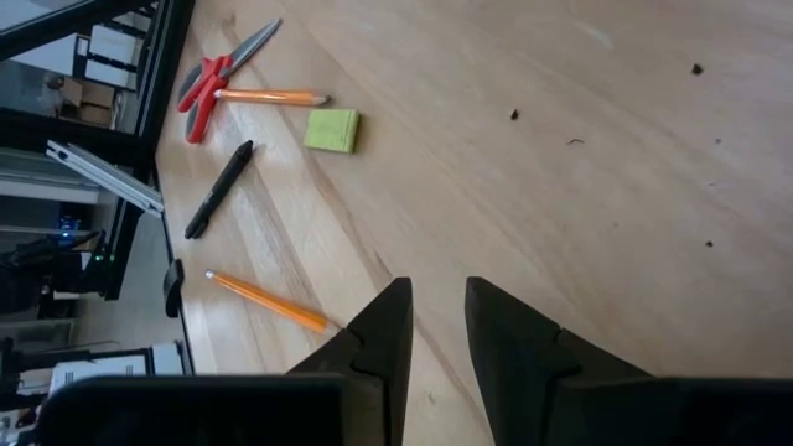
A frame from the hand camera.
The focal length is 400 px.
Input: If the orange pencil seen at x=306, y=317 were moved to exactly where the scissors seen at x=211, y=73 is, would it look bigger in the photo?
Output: No
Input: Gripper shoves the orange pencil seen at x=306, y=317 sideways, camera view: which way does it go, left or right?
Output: Left
